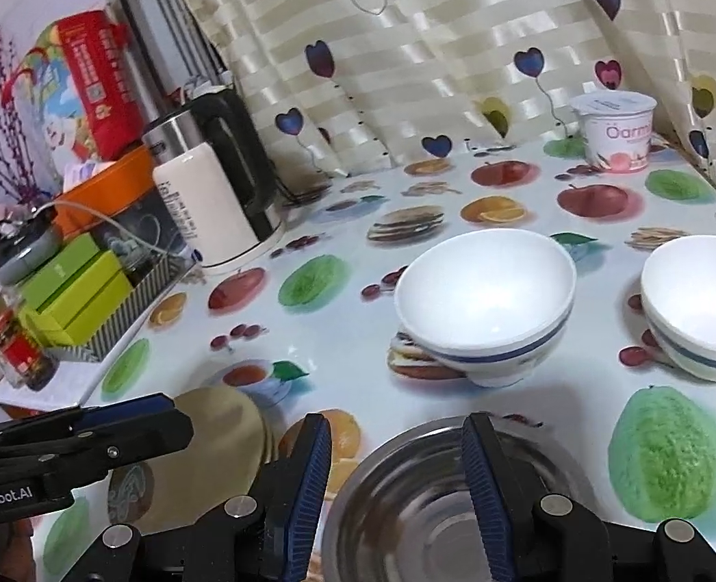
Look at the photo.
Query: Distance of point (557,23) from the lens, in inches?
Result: I'd estimate 18.2 in.
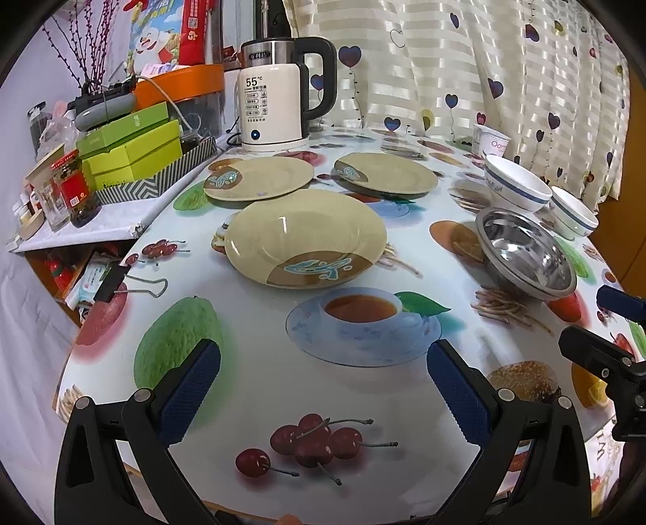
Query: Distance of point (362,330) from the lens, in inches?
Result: I'd estimate 6.5 in.
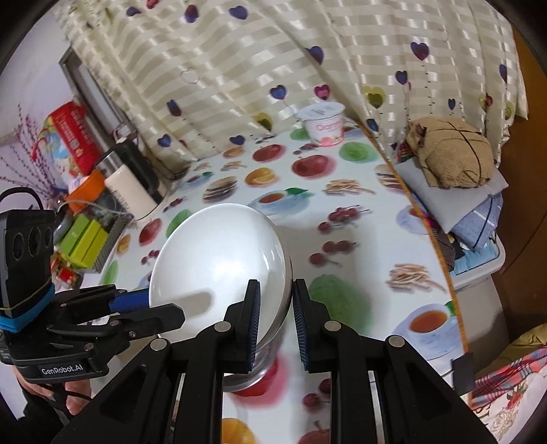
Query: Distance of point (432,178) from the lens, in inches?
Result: I'd estimate 17.9 in.
